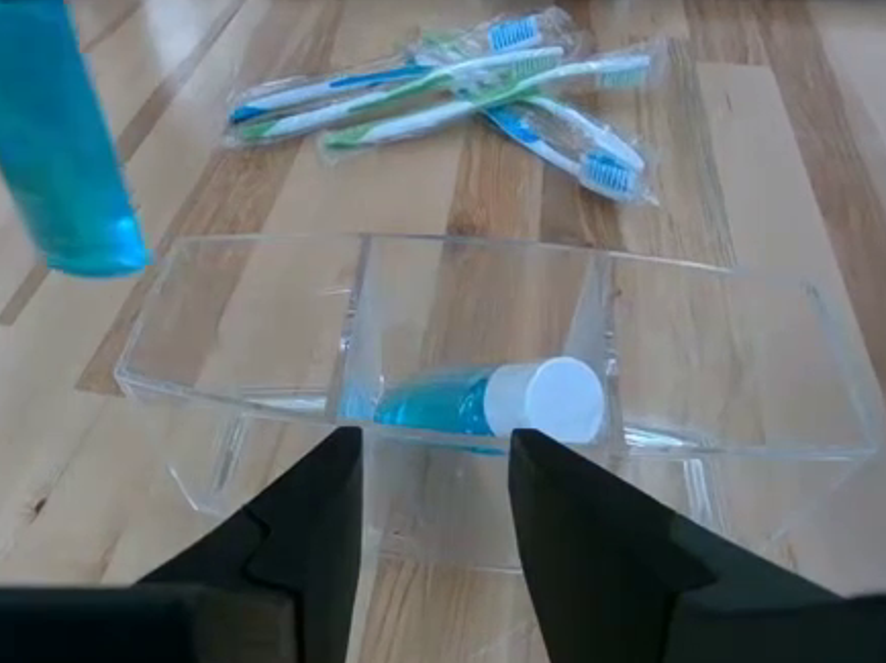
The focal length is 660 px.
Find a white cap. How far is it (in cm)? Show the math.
Position in the image: (544, 396)
Edges: (484, 399), (603, 399)
Apparent span = 603 - 484 = 119 px
True span ≈ 2.5 cm
Distance = focal length * true span / apparent span = 660 * 2.5 / 119 = 13.9 cm
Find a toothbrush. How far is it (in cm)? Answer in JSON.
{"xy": [533, 60], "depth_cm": 36.3}
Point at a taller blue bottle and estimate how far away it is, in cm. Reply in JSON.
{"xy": [3, 39], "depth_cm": 12.4}
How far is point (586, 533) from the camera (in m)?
0.07
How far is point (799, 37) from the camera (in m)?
0.42
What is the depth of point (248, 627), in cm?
4.6
